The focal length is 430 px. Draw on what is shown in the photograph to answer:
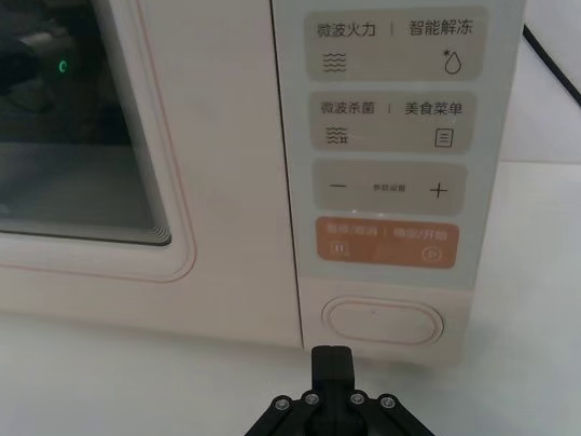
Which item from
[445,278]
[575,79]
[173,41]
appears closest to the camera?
[173,41]

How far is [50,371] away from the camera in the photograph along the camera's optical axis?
9.98 inches

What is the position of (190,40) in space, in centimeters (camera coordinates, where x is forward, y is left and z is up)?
(15.7, 3.7, 6.5)

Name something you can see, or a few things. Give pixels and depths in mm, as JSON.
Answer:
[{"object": "button", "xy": [386, 322], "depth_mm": 203}, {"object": "orange key", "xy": [386, 241], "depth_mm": 179}]

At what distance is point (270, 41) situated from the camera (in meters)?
0.149

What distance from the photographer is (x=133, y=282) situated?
23.6 cm

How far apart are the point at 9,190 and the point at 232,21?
16.1 centimetres

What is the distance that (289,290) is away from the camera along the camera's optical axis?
8.20 inches

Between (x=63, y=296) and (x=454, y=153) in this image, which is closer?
(x=454, y=153)

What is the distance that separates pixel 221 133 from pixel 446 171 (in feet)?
0.294

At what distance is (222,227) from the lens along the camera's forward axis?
19.9 centimetres

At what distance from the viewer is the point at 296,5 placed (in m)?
0.140

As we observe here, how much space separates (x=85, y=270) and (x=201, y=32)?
0.154m

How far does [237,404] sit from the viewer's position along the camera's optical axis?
22.1 centimetres

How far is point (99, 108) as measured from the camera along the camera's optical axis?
18.7 centimetres

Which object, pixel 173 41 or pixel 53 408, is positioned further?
pixel 53 408

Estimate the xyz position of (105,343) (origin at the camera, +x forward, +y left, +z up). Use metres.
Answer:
(0.269, 0.115, -0.078)

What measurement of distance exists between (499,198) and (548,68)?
13.5cm
